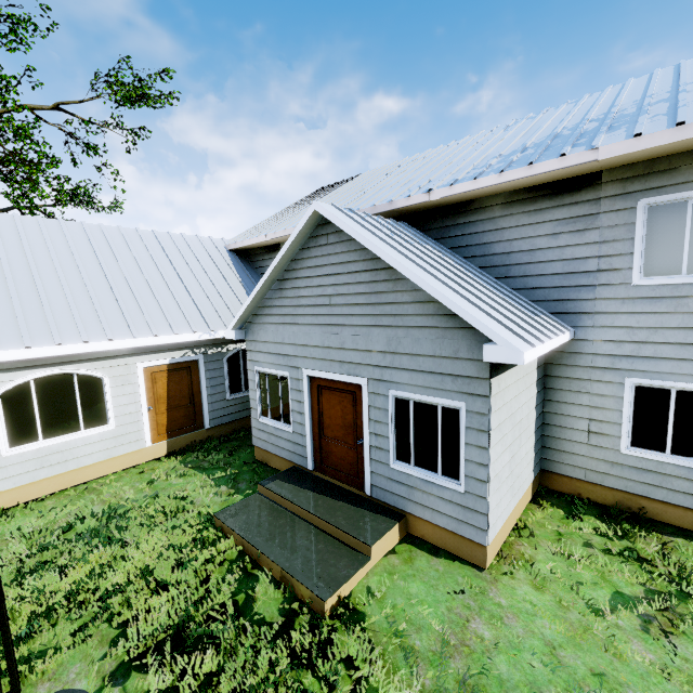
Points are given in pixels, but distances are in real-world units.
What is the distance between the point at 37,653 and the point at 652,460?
9.41 m

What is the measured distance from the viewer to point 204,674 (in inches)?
162

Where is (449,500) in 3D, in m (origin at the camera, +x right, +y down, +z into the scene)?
(1.61, 2.40, 5.39)

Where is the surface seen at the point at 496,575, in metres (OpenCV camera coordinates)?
(2.20, 3.37, 5.09)

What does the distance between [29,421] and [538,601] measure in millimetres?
9944

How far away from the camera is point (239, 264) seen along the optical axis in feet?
42.2

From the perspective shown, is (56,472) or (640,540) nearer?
(640,540)

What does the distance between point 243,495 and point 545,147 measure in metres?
9.33

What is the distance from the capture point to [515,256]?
7.08 metres

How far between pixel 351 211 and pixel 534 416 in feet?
17.3

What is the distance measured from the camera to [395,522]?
19.1ft

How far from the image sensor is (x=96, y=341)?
781cm

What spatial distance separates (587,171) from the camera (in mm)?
6059

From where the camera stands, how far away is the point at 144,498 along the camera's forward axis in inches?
297

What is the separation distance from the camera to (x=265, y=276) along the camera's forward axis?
24.2 ft

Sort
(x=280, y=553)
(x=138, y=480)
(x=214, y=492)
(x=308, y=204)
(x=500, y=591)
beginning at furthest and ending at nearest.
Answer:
(x=308, y=204)
(x=138, y=480)
(x=214, y=492)
(x=280, y=553)
(x=500, y=591)

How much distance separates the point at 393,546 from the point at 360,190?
10.4m

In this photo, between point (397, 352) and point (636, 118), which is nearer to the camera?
point (397, 352)

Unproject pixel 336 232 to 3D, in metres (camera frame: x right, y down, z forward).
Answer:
(-0.19, -2.08, 6.30)

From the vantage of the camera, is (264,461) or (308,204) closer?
(264,461)

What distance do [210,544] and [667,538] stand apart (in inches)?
301

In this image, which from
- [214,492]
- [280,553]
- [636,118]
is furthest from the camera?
[214,492]

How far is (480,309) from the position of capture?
191 inches
